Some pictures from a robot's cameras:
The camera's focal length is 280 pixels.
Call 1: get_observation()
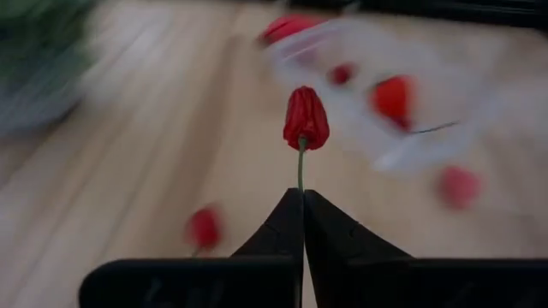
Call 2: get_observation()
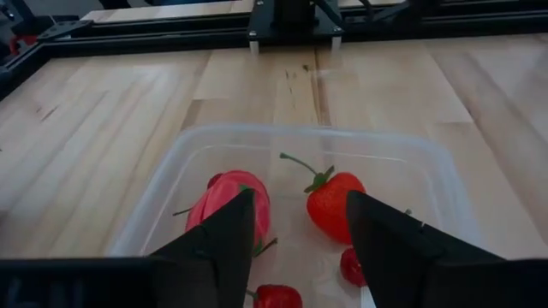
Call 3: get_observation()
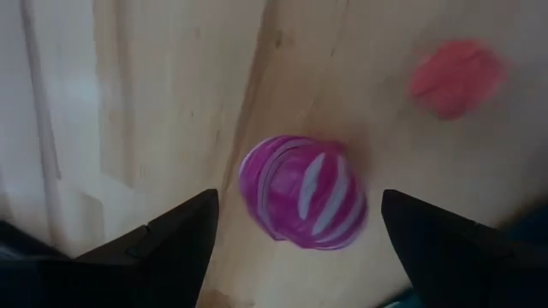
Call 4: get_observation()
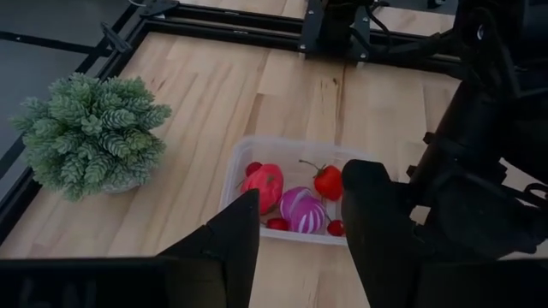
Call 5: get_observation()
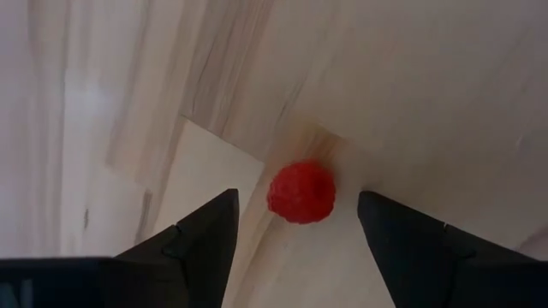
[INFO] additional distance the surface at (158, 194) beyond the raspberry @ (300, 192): 5 centimeters.
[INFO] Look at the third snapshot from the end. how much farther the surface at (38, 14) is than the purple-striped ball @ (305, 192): 6 centimeters.
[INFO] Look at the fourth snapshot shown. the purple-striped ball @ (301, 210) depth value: 32 centimeters.
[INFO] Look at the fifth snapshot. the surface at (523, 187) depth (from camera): 9 centimeters.
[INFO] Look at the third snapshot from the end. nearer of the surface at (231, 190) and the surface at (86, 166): The surface at (231, 190).
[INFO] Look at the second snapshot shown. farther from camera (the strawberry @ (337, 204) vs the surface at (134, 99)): The surface at (134, 99).
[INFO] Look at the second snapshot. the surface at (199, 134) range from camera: 27 centimeters.
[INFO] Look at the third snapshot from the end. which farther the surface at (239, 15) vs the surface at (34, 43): The surface at (34, 43).
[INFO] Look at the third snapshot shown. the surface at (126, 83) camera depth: 16 centimeters.
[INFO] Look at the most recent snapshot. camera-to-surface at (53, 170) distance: 17 centimeters.
